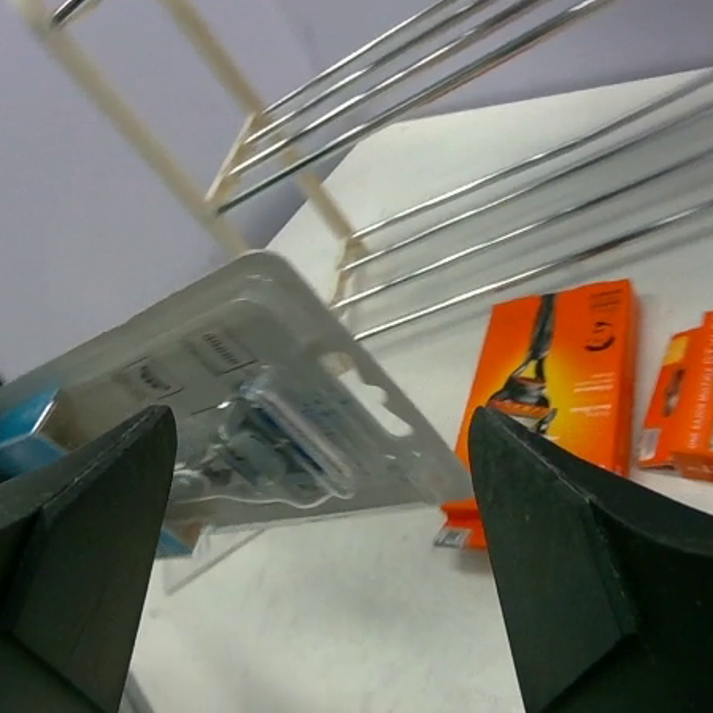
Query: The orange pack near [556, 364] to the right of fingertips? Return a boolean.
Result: True
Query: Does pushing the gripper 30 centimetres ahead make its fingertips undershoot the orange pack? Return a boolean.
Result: False
